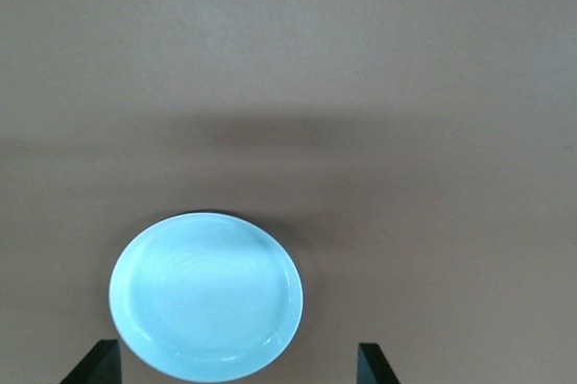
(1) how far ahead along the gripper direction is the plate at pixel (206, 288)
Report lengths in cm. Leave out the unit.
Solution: 23.5
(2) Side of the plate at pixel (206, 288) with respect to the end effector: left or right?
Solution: left
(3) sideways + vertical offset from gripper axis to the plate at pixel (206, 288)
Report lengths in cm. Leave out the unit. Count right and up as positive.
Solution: [-5.0, -5.0]
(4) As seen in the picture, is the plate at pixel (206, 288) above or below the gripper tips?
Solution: above
